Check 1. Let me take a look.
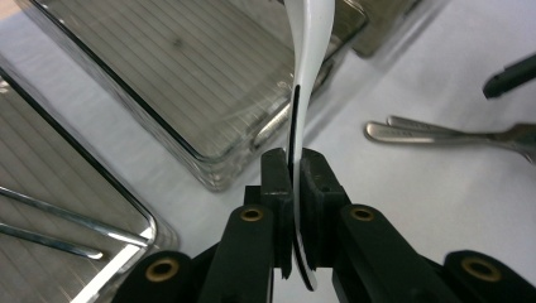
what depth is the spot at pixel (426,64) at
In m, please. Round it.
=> 0.28
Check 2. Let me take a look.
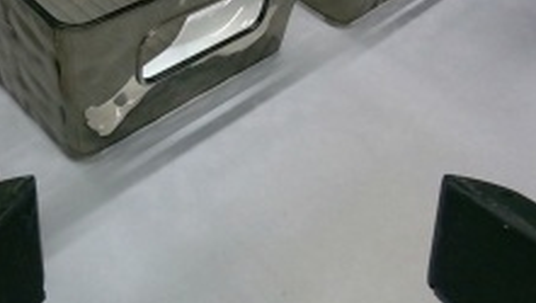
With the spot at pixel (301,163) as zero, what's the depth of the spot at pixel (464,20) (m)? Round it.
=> 0.12
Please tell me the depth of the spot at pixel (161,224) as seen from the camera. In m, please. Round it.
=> 0.22
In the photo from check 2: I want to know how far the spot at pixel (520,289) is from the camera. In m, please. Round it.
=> 0.08
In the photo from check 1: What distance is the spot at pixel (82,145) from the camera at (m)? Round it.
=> 0.21
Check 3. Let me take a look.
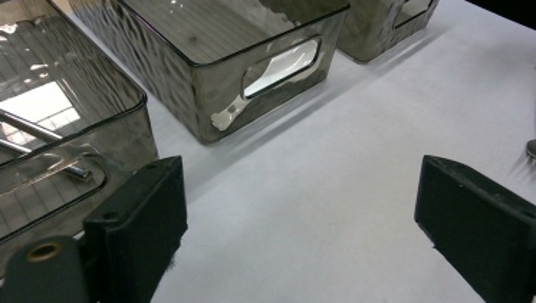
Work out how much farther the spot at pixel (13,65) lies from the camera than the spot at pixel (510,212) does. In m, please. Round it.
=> 0.22
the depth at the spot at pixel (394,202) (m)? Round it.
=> 0.23
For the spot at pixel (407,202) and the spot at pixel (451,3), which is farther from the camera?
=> spot at pixel (451,3)
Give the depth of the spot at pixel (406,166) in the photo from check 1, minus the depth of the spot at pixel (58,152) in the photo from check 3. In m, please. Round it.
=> 0.09
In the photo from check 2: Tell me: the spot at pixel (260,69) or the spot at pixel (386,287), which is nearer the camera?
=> spot at pixel (386,287)
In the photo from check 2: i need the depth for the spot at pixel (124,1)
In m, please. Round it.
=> 0.32
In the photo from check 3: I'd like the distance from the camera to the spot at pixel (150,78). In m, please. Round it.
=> 0.26
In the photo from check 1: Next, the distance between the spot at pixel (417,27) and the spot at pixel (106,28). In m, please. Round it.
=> 0.32
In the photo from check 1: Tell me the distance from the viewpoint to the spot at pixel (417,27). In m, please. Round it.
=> 0.30
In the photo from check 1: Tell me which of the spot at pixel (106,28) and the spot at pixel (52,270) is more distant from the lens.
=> spot at pixel (106,28)
